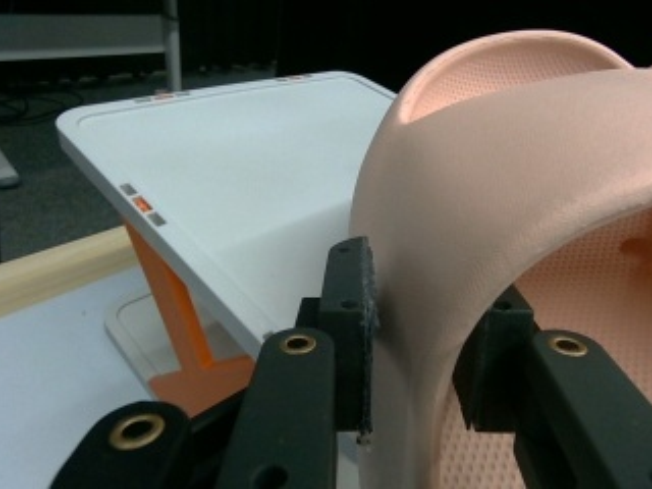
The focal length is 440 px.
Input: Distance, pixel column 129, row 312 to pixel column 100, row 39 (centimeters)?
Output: Measured in 3D, the distance from pixel column 129, row 312 to pixel column 100, row 39 is 183.6 centimeters.
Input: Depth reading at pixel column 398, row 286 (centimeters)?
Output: The z-distance from the camera to pixel column 398, row 286 is 8.8 centimeters.
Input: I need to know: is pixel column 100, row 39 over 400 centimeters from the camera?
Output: no
